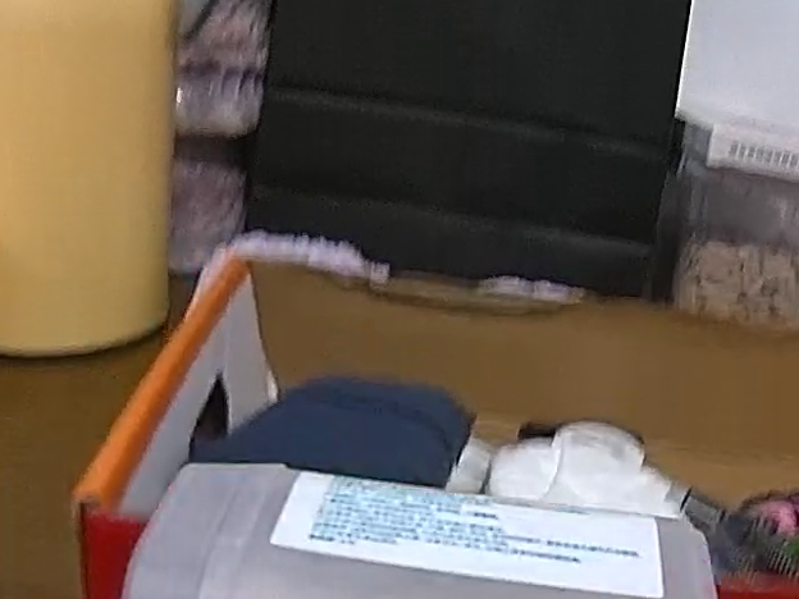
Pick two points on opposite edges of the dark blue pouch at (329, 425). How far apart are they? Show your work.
Physical span ≈ 7.6 cm
Edge pixels: (250, 417), (469, 439)
Apparent span = √((469 - 250)² + (439 - 417)²) = 220 px
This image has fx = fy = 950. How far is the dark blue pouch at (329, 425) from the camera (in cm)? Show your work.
Depth = focal length × physical span / apparent span = 950 × 7.6 / 220 = 32.8 cm
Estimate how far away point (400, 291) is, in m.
0.407
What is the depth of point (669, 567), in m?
0.123
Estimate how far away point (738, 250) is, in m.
0.565
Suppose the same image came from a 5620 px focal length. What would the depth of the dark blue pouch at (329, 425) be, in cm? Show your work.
Depth = focal length × physical span / apparent span = 5620 × 7.6 / 220 = 194.1 cm
